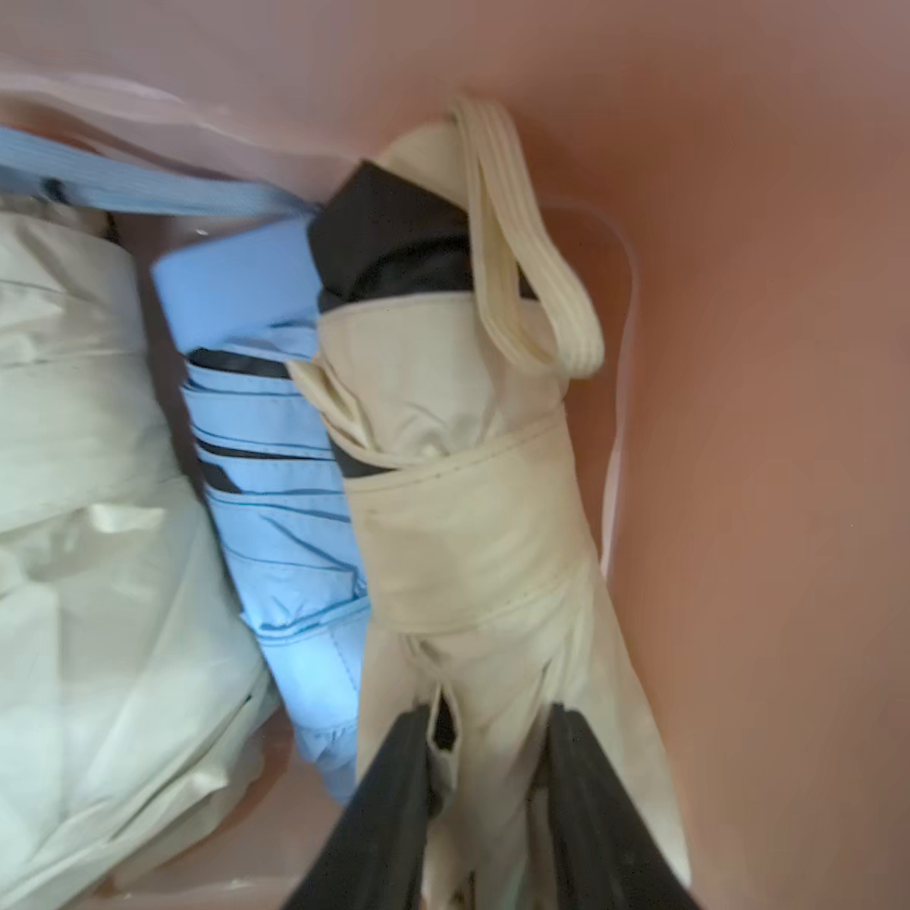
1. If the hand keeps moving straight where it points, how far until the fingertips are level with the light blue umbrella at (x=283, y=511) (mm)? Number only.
46
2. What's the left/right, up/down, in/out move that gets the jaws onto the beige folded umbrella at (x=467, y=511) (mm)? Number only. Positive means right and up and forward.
-6, 39, 13
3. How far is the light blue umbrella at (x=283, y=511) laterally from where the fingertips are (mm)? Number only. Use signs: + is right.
-55
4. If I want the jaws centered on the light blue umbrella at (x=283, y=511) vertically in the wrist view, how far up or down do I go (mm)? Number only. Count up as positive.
17
